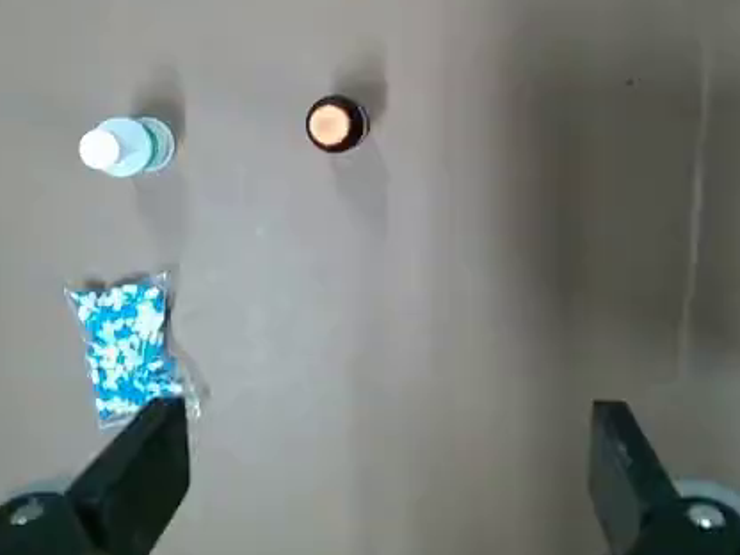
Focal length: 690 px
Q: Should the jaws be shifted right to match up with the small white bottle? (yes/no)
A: no
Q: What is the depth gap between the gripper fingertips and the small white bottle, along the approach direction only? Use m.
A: 0.365 m
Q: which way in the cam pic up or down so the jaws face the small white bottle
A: up
